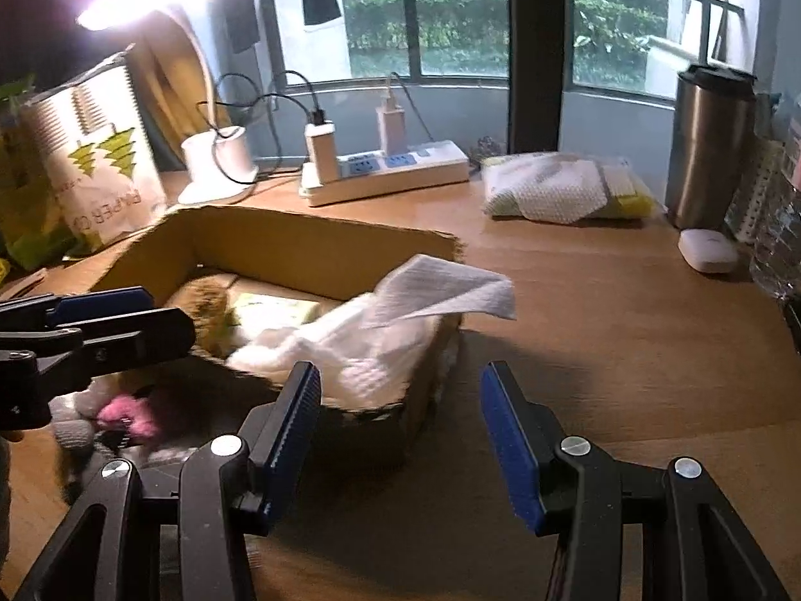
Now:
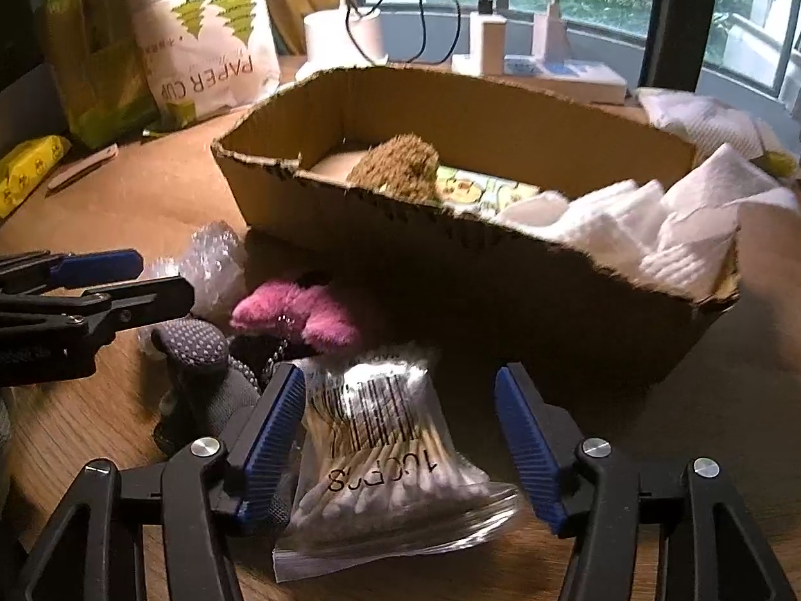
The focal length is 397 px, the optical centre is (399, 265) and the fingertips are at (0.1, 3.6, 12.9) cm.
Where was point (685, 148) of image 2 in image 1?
[443, 244]
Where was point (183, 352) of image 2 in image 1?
[68, 440]
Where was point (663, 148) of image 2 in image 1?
[426, 248]
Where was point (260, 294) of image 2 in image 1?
[113, 403]
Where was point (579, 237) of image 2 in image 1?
[285, 360]
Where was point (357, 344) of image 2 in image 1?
[159, 437]
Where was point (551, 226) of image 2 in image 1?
[275, 350]
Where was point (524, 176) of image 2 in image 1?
[318, 288]
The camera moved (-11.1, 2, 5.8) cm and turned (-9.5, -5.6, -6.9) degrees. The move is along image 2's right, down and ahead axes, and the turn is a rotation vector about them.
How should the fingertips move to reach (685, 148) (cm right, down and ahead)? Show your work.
Same point in image 1: (443, 244)
Lens distortion: too large to triangulate
Estimated depth ≈ 18.1 cm
Right of the camera ≈ 16.8 cm
Down from the camera ≈ -6.8 cm
Offset = (right, down, depth) − fingertips = (16.8, -6.8, 18.1) − (0.1, 3.6, 12.9) = (16.7, -10.4, 5.2) cm
Between the fingers? no
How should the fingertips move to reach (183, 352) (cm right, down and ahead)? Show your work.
Same point in image 1: (68, 440)
Lens distortion: too large to triangulate
Estimated depth ≈ 12.5 cm
Right of the camera ≈ -7.8 cm
Down from the camera ≈ 3.1 cm
Offset = (right, down, depth) − fingertips = (-7.8, 3.1, 12.5) − (0.1, 3.6, 12.9) = (-7.9, -0.5, -0.4) cm
Between the fingers? no
